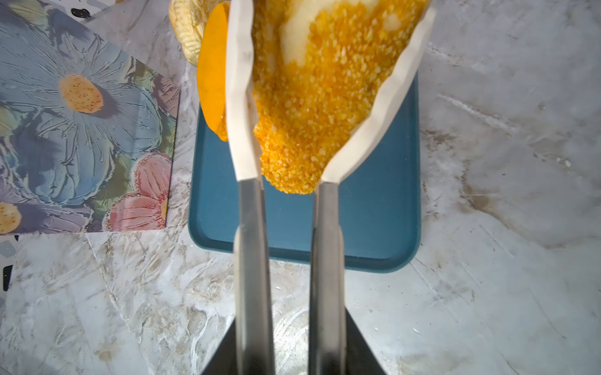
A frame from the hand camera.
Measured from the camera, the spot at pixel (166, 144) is 31.0 cm away.
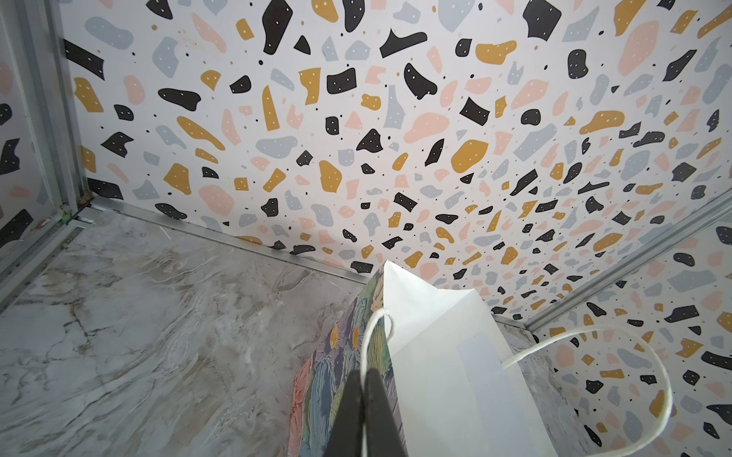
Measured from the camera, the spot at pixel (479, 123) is 42.8 cm away.
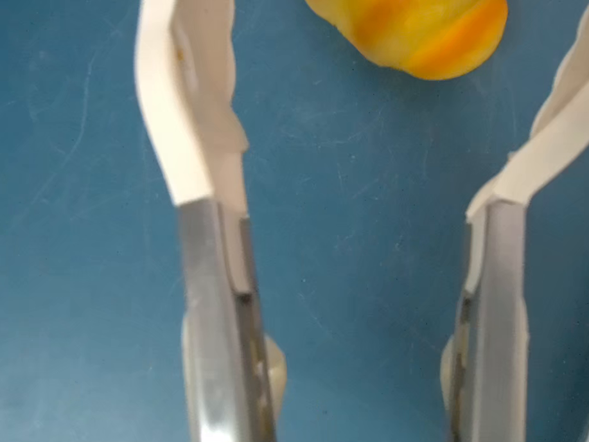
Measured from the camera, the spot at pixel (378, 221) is 15.2 cm away.
